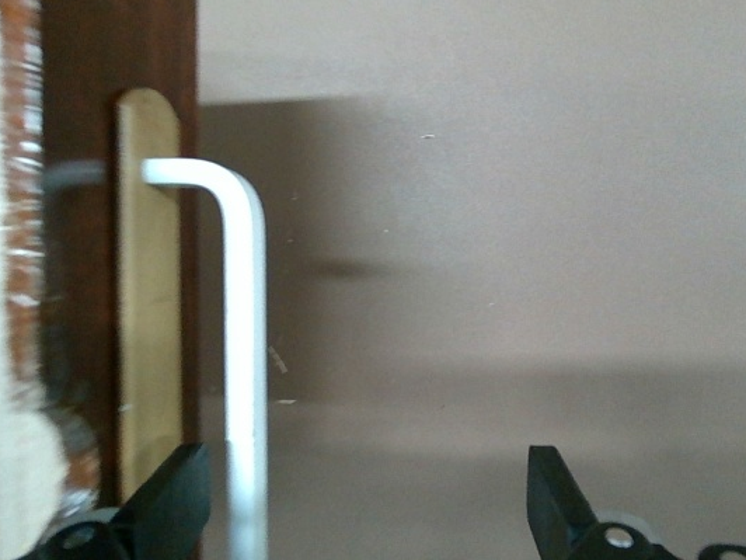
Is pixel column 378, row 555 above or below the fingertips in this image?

below

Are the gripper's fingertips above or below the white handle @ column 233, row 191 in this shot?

below

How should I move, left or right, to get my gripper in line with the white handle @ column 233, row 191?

left

